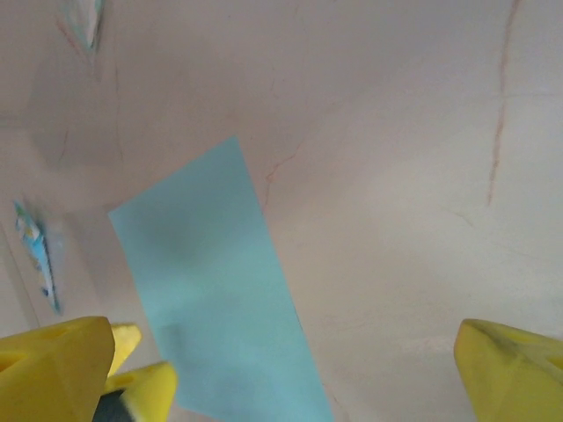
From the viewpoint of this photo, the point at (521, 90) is 107 mm away.
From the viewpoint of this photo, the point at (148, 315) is 324 mm away.
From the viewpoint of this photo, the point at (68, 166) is 368 mm away.
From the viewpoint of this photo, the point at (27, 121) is 420 mm away.
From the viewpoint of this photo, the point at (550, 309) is 116 mm away.
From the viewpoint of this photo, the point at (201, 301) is 257 mm away.
